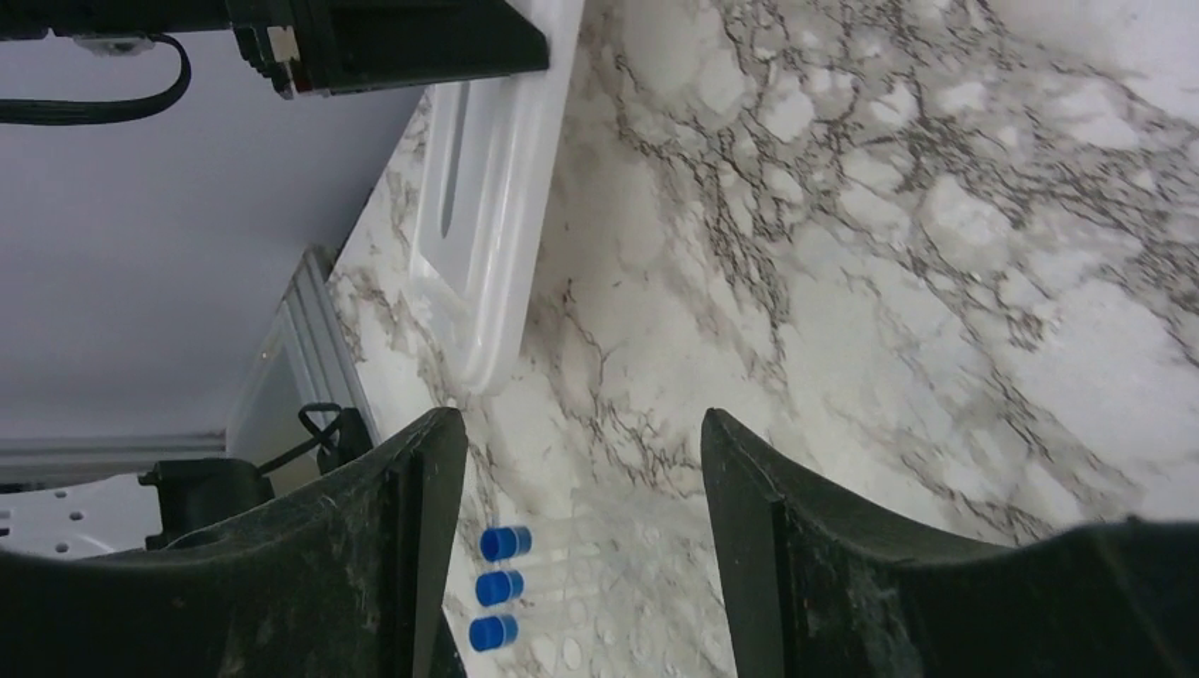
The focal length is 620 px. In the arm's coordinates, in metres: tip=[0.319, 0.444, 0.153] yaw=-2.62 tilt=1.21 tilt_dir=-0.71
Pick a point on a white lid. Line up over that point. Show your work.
White lid: pixel (496, 116)
Spot straight below the gripper: (812, 439)
Gap right in the picture ≈ -0.083 m
Gap up in the picture ≈ 0.134 m
Picture right, in the arm's axes = (cos(yaw), sin(yaw)) = (cos(-2.62), sin(-2.62)) = (-0.867, -0.498)
Picture up, in the arm's axes = (-sin(yaw), cos(yaw)) = (0.498, -0.867)
Move = gap right * picture right + gap up * picture up = -0.083 * (-0.867, -0.498) + 0.134 * (0.498, -0.867) = (0.139, -0.075) m
Target = tip + move = (0.319, 0.444) + (0.139, -0.075) = (0.458, 0.369) m
Distance to move = sqrt(0.139^2 + (-0.075)^2) = 0.158 m
Lined up before the move (within 0.02 m)? 0.158 >= 0.02, so no
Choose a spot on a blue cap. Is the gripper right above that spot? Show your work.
Blue cap: pixel (492, 629)
Spot straight below the gripper: (812, 439)
Gap right in the picture ≈ -0.105 m
Gap up in the picture ≈ -0.073 m
Picture right, in the arm's axes = (cos(yaw), sin(yaw)) = (cos(-2.62), sin(-2.62)) = (-0.867, -0.498)
Picture up, in the arm's axes = (-sin(yaw), cos(yaw)) = (0.498, -0.867)
Move = gap right * picture right + gap up * picture up = -0.105 * (-0.867, -0.498) + (-0.073) * (0.498, -0.867) = (0.055, 0.116) m
Target = tip + move = (0.319, 0.444) + (0.055, 0.116) = (0.374, 0.560) m
Distance to move = sqrt(0.055^2 + 0.116^2) = 0.128 m
Lined up (within 0.02 m)? 0.128 >= 0.02, so no
